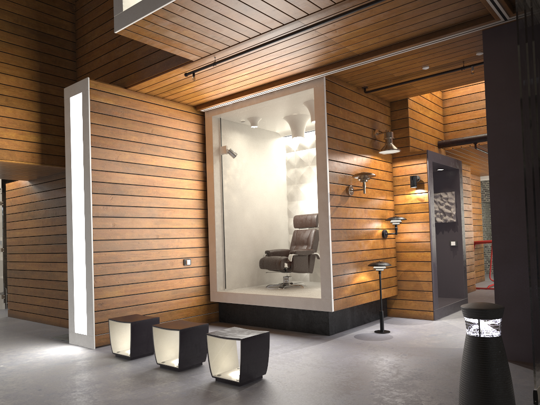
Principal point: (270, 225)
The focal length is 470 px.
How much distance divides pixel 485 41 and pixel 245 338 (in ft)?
11.5

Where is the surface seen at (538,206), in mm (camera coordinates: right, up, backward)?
(1799, 130, -3133)

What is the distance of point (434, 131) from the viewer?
23.8 feet

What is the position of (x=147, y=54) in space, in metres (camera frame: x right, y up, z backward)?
(-1.42, 1.99, -5.42)

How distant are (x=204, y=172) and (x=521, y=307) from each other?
4287 millimetres

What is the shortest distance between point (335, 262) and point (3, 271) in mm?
7603

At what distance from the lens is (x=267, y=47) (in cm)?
461

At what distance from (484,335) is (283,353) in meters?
2.23

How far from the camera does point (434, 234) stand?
641cm

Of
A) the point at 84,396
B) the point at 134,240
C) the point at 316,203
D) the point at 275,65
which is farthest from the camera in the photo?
the point at 316,203

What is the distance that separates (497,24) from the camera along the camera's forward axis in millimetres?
4119

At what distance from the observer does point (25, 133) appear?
233 inches

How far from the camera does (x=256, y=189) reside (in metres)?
7.20

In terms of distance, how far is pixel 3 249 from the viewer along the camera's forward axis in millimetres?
9684

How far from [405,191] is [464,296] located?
207cm

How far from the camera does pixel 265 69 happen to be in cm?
522

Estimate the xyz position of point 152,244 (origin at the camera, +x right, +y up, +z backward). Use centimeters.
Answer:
(-149, -23, -590)

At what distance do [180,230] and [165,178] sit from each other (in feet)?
2.36

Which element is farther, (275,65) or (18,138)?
(18,138)

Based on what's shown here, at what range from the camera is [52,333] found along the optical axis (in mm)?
6308

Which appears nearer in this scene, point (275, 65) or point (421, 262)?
point (275, 65)

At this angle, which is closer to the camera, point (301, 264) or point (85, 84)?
point (85, 84)

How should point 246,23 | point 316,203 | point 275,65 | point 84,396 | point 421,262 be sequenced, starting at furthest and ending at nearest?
1. point 316,203
2. point 421,262
3. point 275,65
4. point 246,23
5. point 84,396
